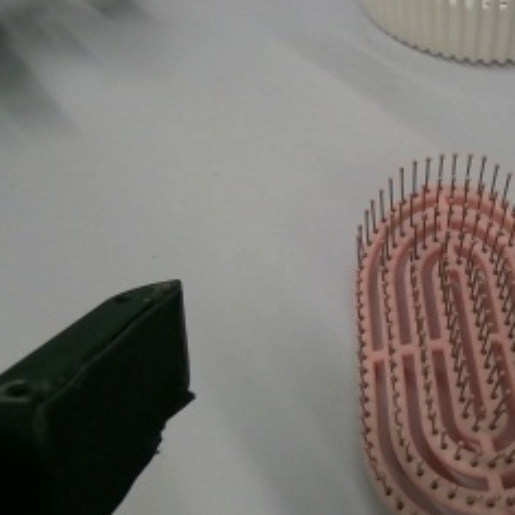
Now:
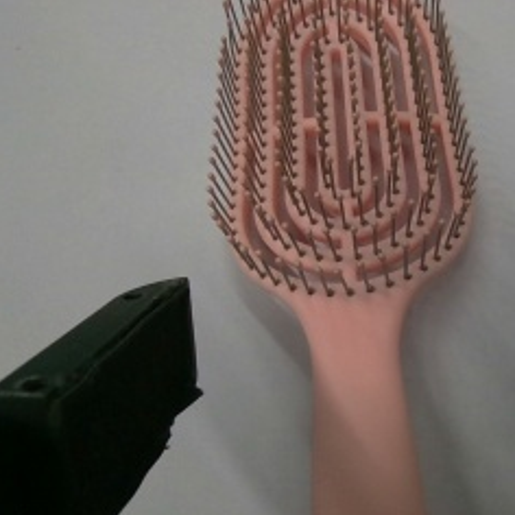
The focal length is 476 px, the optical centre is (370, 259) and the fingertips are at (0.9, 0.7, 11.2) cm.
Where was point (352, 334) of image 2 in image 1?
out of view
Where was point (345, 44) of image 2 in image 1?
[463, 266]
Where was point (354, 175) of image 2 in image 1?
[488, 404]
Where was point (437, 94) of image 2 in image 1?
out of view
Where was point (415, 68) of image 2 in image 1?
out of view
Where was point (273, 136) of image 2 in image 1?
[402, 355]
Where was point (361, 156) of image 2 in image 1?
[492, 383]
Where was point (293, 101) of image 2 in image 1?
[419, 318]
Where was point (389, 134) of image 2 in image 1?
out of view
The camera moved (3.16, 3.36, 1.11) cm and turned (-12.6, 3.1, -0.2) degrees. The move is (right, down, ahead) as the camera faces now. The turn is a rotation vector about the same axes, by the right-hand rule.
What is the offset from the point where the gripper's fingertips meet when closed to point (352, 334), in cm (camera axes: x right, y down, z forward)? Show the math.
Same point in image 1: out of view, so can't triangulate
Depth ≈ 11.0 cm
Right of the camera = (x - centre x) × depth / focal length = (352 - 370) × 11.0 / 476 = -0.4 cm
Down from the camera = (y - centre y) × depth / focal length = (334 - 259) × 11.0 / 476 = 1.7 cm
Offset = (right, down, depth) - fingertips = (-0.4, 1.7, 11.0) - (0.9, 0.7, 11.2) = (-1.3, 1.0, -0.2) cm
Between the fingers? yes
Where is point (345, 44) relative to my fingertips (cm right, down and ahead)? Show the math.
Same point in image 1: (463, 266)
Lens distortion: small
Corrected for the turn = (463, 266) rotated by (12.6, -3.1, 0.2) degrees = (438, 161)
Disparity in y = 161 - 44 = 117 px
Pixels from centre = 161 - 259 = -98 px
Depth = (focal length × move down - pixels from centre × move ahead) / disparity = (476 × 3.36 - (-98) × 1.11) / 117 = (1599.36 - (-108.78)) / 117 = 1708.14 / 117 = 14.6 cm
Right of the camera = (x - centre x) × depth / focal length = (345 - 370) × 14.6 / 476 = -0.8 cm
Down from the camera = (y - centre y) × depth / focal length = (44 - 259) × 14.6 / 476 = -6.6 cm
Offset = (right, down, depth) - fingertips = (-0.8, -6.6, 14.6) - (0.9, 0.7, 11.2) = (-1.7, -7.3, 3.4) cm
Between the fingers? no
